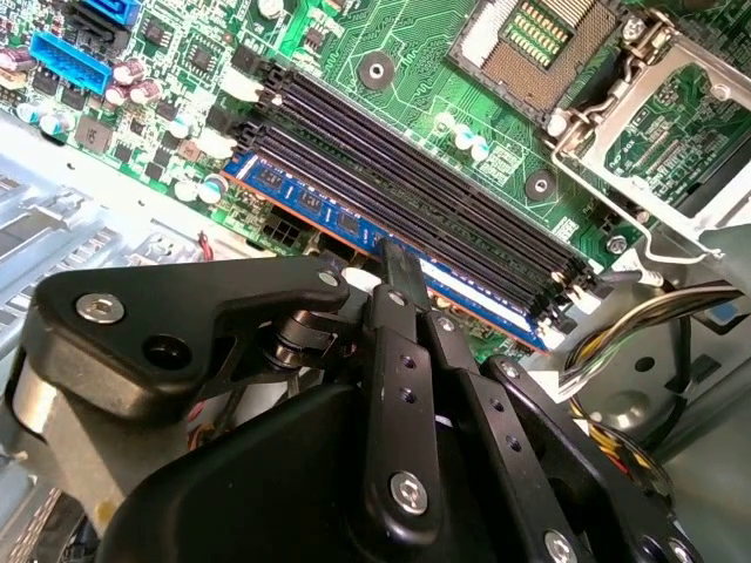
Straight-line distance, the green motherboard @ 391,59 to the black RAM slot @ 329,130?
Around 1.2 inches.
